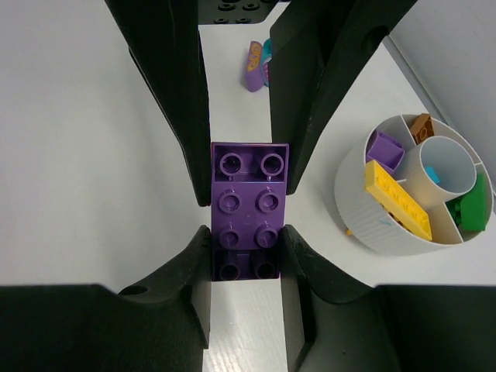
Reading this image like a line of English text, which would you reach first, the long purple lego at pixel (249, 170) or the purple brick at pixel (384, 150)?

the long purple lego

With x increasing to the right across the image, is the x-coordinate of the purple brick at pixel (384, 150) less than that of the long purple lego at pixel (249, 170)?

no

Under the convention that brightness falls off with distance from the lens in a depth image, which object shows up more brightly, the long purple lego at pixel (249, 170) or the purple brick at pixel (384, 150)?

the long purple lego

